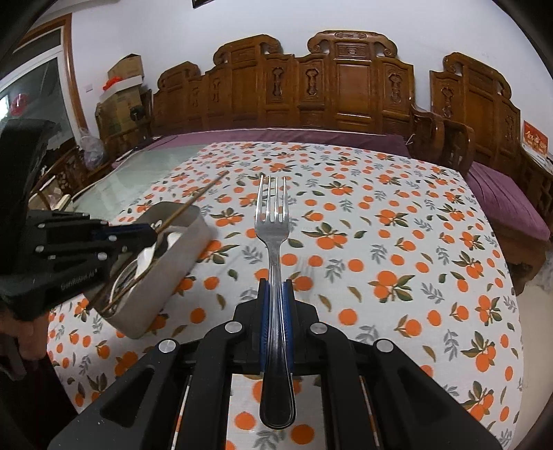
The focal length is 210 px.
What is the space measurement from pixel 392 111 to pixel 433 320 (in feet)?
3.704

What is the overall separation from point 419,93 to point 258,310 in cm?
135.1

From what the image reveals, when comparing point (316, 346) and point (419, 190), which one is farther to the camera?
point (419, 190)

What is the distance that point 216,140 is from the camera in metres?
1.141

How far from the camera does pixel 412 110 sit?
0.763 metres

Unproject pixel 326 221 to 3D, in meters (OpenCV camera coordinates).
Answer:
(0.080, -0.019, 0.325)

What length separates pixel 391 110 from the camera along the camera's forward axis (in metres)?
0.884

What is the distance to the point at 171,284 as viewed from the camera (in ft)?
0.808

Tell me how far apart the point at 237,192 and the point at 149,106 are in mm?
1991

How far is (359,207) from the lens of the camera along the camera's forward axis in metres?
0.345

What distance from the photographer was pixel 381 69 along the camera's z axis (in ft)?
2.603

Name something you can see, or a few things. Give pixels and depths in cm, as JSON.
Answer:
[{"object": "tray", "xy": [180, 256], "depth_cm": 25.6}, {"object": "steel fork", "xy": [272, 221], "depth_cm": 16.9}]

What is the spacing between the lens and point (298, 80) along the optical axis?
3.335 feet

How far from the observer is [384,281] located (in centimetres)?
23.1

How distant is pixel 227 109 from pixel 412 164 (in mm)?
1272

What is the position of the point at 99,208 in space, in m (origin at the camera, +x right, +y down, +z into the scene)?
(-0.550, -0.078, 0.495)

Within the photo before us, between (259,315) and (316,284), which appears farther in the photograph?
(316,284)

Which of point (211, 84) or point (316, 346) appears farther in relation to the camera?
point (211, 84)
